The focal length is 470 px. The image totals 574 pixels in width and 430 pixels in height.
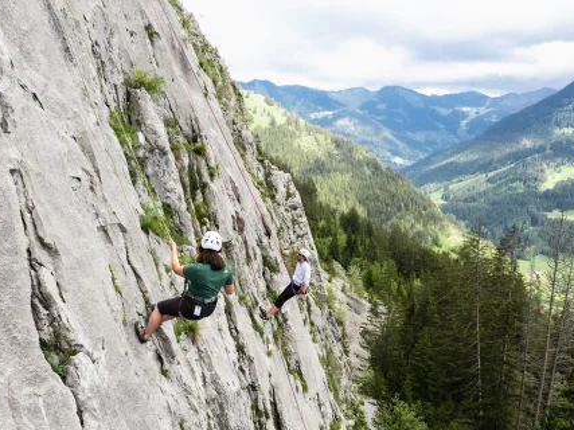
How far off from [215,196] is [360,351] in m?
57.8

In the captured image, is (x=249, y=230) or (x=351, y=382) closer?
(x=249, y=230)

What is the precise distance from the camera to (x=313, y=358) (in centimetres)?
2699

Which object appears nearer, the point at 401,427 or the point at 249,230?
the point at 249,230

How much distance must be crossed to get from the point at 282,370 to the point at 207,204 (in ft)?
26.2

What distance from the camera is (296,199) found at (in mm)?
54737

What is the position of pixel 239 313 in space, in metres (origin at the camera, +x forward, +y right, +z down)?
(16.87, -1.71, 3.53)

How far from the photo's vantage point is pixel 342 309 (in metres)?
71.8

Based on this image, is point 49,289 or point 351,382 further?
point 351,382

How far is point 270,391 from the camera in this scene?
58.6 feet

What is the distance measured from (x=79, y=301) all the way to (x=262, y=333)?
12.3 metres

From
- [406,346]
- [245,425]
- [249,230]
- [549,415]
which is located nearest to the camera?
[245,425]

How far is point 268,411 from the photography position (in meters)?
17.1

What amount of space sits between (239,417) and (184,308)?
5942 millimetres

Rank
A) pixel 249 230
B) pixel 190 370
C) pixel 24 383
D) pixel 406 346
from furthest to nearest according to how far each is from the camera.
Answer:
pixel 406 346, pixel 249 230, pixel 190 370, pixel 24 383

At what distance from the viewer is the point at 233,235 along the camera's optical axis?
63.8ft

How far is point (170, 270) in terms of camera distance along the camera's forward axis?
504 inches

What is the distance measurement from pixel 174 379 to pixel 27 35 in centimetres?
791

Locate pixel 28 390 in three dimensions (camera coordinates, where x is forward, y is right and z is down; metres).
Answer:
(6.03, -3.43, 2.34)

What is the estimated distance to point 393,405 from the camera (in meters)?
50.2

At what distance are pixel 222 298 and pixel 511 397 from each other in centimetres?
3541

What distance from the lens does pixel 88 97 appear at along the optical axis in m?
11.3

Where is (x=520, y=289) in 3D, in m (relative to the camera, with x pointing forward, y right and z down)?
(52.42, 24.37, 7.85)
